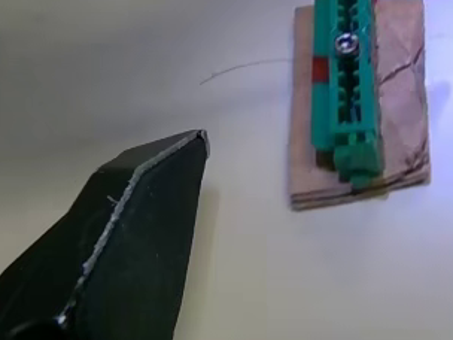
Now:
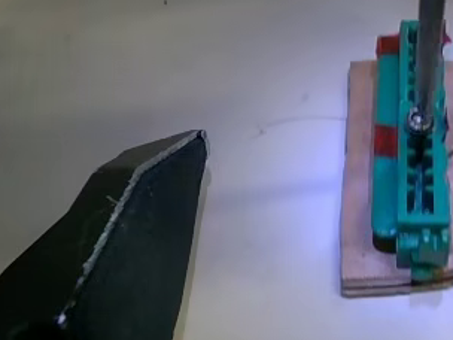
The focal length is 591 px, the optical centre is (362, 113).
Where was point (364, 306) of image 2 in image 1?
[311, 216]
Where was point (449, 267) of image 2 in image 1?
[386, 175]
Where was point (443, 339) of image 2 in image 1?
[381, 237]
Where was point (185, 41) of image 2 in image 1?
[145, 7]
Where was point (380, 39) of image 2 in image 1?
out of view
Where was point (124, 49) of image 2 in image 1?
[91, 21]
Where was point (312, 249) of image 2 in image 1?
[263, 173]
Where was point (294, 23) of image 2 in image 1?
out of view
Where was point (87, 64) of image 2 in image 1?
[58, 37]
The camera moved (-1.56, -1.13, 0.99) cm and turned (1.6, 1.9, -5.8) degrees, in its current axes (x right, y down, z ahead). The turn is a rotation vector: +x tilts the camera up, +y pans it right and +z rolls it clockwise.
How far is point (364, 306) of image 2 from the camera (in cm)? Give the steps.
Match in image 1: (311, 216)
Lens distortion: small
Without the rotation = (311, 216) rotated by (-1.6, -1.9, 5.8) degrees = (280, 227)
Disparity in x = 280 - 364 = -84 px
Pixels from centre = 280 - 362 = -82 px
Depth = (focal length * move right - pixels from centre * move ahead) / disparity = (591 * (-1.56) - (-82) * 0.99) / (-84) = (-921.96 - (-81.18)) / (-84) = -840.78 / (-84) = 10.0 cm
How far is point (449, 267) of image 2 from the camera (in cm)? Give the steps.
Match in image 1: (386, 175)
Lens distortion: small
Without the rotation = (386, 175) rotated by (-1.6, -1.9, 5.8) degrees = (359, 193)
Disparity in x = 359 - 449 = -90 px
Pixels from centre = 359 - 362 = -3 px
Depth = (focal length * move right - pixels from centre * move ahead) / disparity = (591 * (-1.56) - (-3) * 0.99) / (-90) = (-921.96 - (-2.97)) / (-90) = -918.99 / (-90) = 10.2 cm
